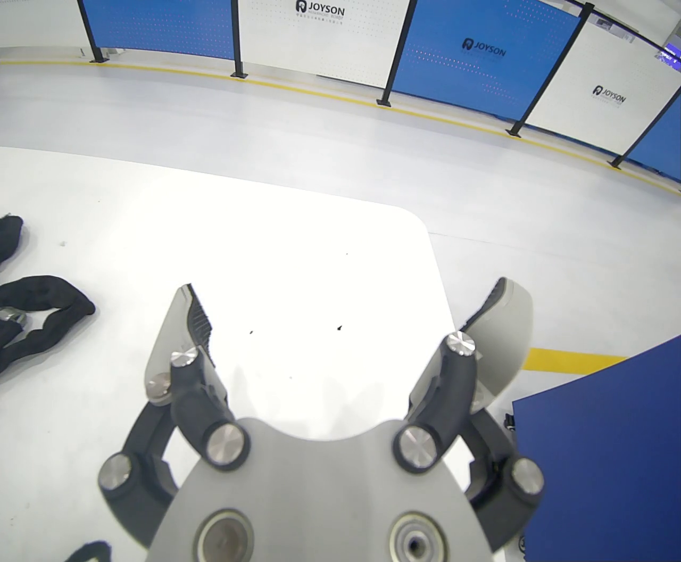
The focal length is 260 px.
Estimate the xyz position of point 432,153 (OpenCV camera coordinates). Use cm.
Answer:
(84.0, -93.9, 192.6)

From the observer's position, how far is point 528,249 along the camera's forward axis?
1417 mm

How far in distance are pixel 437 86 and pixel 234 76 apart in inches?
76.02

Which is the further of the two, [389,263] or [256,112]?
[256,112]

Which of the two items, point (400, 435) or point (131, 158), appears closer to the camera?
point (400, 435)

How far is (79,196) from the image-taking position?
1.119 feet

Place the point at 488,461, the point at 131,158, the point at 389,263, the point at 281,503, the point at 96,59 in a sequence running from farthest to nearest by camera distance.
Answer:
the point at 96,59
the point at 131,158
the point at 389,263
the point at 488,461
the point at 281,503

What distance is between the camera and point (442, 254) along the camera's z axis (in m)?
1.29

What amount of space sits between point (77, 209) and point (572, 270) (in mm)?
2066

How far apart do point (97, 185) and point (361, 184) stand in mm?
1371

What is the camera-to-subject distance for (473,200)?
1623mm

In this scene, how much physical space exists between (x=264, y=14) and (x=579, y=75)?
2.88m

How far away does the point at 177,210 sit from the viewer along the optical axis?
352mm

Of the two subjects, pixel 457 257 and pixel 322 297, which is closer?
pixel 322 297

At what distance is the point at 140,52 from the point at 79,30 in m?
0.57

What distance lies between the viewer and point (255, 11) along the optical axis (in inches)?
77.84

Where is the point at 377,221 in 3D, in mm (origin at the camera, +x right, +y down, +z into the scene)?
(82, -82, 400)

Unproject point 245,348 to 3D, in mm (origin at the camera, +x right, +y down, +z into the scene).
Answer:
(-78, 73, 251)

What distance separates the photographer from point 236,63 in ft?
7.45

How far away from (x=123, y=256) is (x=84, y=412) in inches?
6.65

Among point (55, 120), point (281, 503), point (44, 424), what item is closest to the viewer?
point (281, 503)

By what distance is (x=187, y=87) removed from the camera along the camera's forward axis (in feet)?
6.83

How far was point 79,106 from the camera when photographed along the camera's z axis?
1.72 meters
